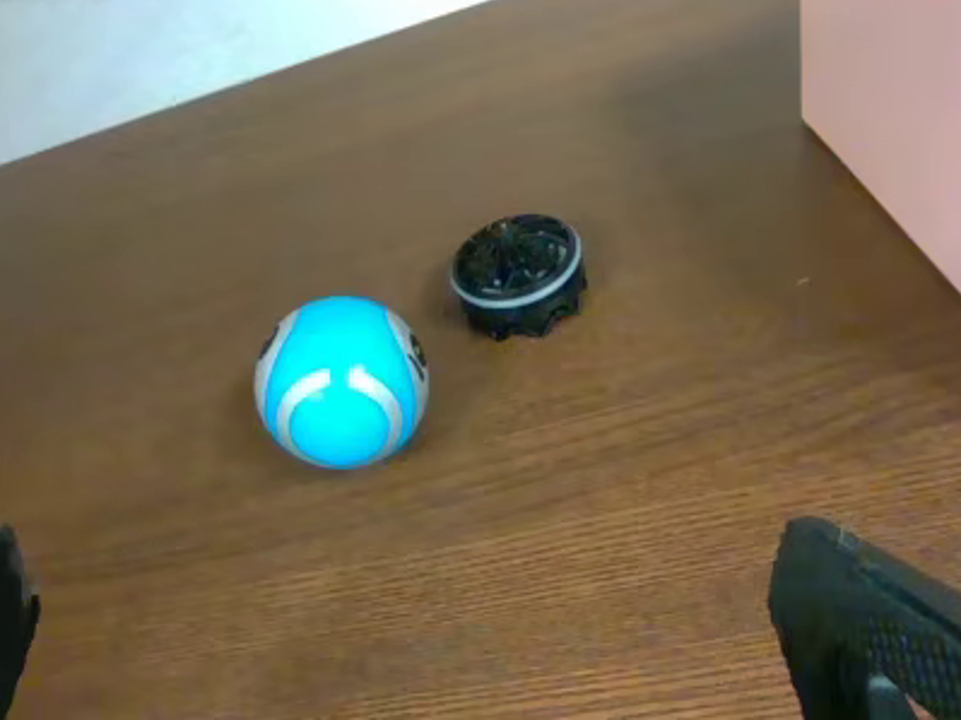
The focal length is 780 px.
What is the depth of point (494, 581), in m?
0.235
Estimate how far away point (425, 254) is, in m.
0.368
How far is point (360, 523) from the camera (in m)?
0.266
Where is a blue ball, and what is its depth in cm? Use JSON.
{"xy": [340, 384], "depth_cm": 25.0}
